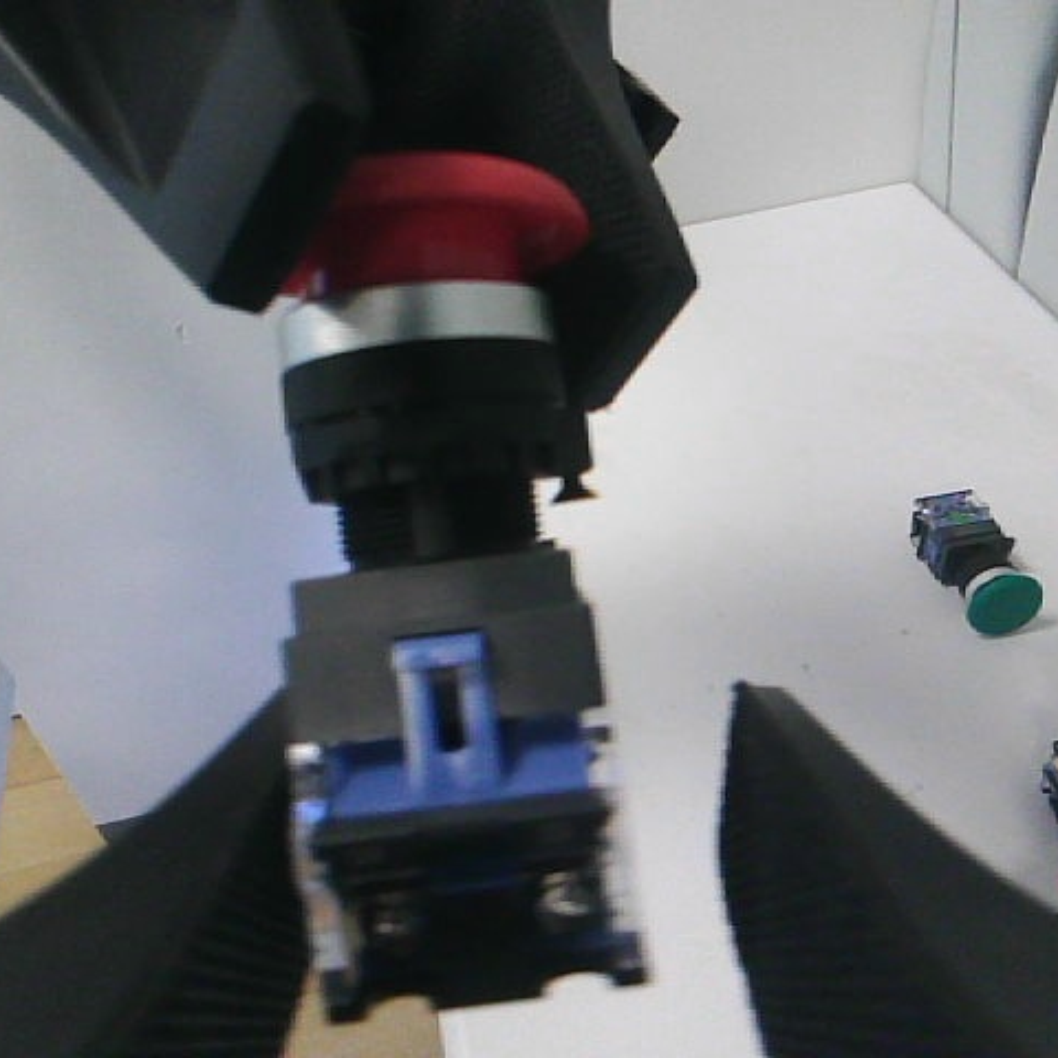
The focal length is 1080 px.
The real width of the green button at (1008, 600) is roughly 36 mm.
